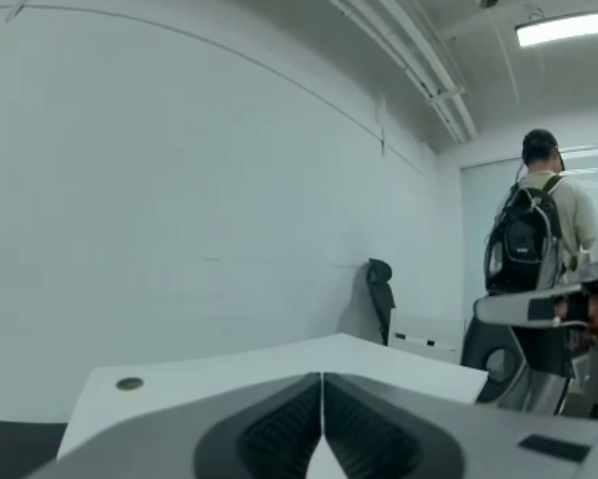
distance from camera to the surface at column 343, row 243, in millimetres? Close to 1349 mm.
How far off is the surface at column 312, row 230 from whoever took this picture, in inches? Maybe 47.8 in.
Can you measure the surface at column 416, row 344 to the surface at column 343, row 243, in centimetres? Somewhere around 71.7 cm.
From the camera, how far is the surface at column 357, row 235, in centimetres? 143.0 cm, roughly.
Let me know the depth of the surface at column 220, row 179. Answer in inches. Maybe 36.8 in.
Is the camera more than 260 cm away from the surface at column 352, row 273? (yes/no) no
